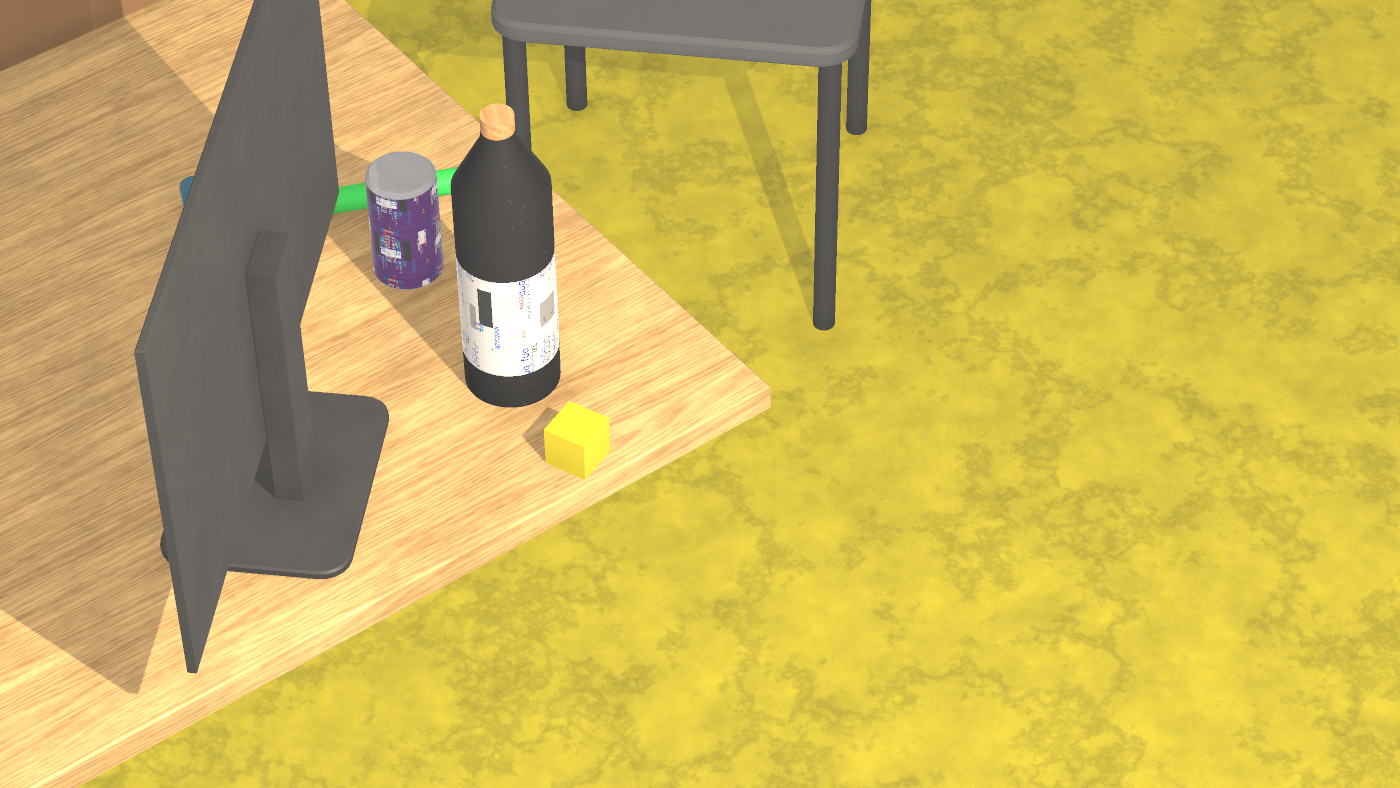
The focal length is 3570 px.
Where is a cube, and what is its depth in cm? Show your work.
Position in the image: (577, 440)
Opposite edges: (563, 470), (590, 410)
Span in pixels = sqrt((590 - 563)**2 + (470 - 410)**2) = 66 px
Actual span ~ 5.9 cm
Distance from the camera = focal length * actual span / span in pixels = 3570 * 5.9 / 66 = 319.1 cm
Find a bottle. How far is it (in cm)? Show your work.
Position in the image: (506, 266)
Opposite edges: (456, 259), (554, 252)
Span in pixels = sqrt((554 - 456)**2 + (259 - 252)**2) = 98 px
Actual span ~ 8.6 cm
Distance from the camera = focal length * actual span / span in pixels = 3570 * 8.6 / 98 = 313.3 cm
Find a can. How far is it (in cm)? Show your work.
Position in the image: (404, 220)
Opposite edges: (398, 151), (410, 289)
Span in pixels = sqrt((410 - 398)**2 + (289 - 151)**2) = 139 px
Actual span ~ 13.2 cm
Distance from the camera = focal length * actual span / span in pixels = 3570 * 13.2 / 139 = 339.0 cm
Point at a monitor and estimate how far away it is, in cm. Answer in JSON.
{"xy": [240, 345], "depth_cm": 296.3}
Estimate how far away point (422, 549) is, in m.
3.115
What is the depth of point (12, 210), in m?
3.432
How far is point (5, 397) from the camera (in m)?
3.252
